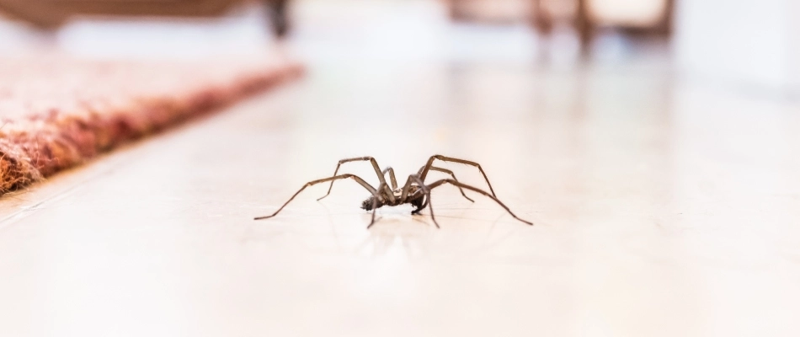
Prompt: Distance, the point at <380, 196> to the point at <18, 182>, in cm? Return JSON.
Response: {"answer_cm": 10}

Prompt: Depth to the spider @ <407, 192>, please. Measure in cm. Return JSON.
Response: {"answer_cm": 28}

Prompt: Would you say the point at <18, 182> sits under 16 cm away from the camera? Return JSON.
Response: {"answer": false}

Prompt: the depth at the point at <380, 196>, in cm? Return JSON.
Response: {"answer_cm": 28}

